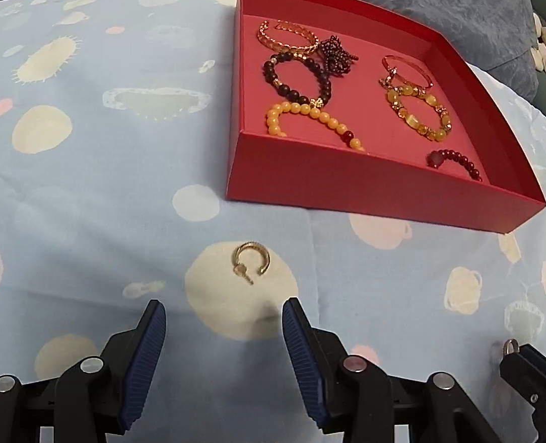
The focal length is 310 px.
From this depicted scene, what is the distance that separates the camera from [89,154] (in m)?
0.15

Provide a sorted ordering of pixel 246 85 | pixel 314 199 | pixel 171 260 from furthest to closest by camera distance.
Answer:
pixel 246 85
pixel 314 199
pixel 171 260

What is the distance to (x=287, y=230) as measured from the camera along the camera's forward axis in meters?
0.16

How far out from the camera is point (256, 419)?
0.12 m

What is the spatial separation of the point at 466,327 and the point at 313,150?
5.82 inches

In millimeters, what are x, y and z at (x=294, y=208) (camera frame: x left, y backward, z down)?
(-12, -169, -7)

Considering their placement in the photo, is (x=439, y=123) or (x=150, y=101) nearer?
(x=150, y=101)

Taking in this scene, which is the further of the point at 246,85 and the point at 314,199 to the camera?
the point at 246,85

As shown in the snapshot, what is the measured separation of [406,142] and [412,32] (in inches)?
7.00

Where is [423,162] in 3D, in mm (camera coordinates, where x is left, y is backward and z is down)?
(-119, -218, -45)

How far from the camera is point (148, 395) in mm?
108

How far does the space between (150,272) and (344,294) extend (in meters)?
0.10

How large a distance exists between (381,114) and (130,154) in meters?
0.19

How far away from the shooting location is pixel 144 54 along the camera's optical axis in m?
0.21

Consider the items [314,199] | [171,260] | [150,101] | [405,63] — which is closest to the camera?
[171,260]

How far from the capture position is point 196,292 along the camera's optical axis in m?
0.14

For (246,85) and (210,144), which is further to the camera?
(246,85)

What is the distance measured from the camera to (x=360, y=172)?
142 millimetres

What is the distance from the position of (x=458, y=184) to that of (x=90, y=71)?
262mm

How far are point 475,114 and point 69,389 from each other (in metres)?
0.35

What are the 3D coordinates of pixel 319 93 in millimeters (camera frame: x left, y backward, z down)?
(-38, -226, -99)

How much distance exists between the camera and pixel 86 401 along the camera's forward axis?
0.183ft

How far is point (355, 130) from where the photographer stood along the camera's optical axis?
21.4 centimetres
